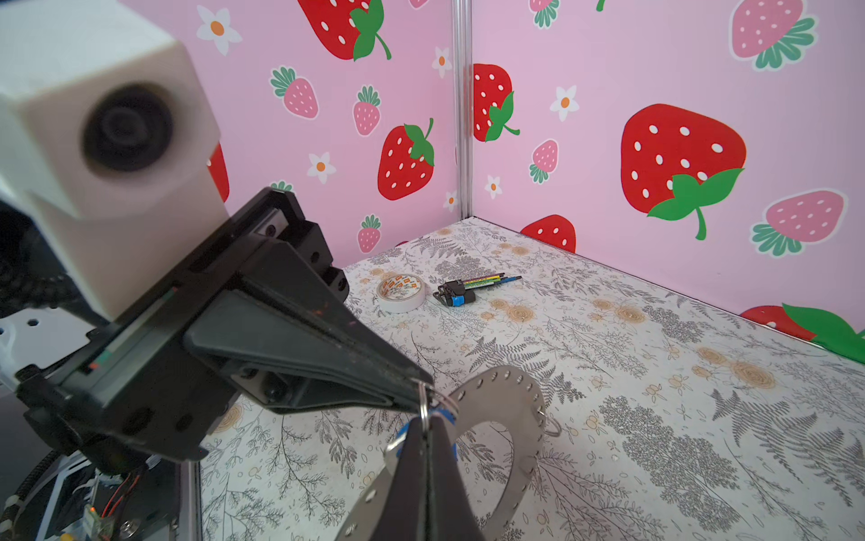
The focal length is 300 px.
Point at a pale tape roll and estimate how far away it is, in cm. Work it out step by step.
Pixel: (401, 291)
Opposite edges: (378, 299), (424, 287)
Size in the image = √((424 - 378)² + (299 - 287)²) = 48 px
True size ≈ 8.9 cm
Depth = focal length · true size / size in the image = 300 · 8.9 / 48 = 55.6 cm
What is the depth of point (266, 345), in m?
0.10
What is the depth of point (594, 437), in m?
0.33
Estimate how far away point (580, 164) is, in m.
0.64
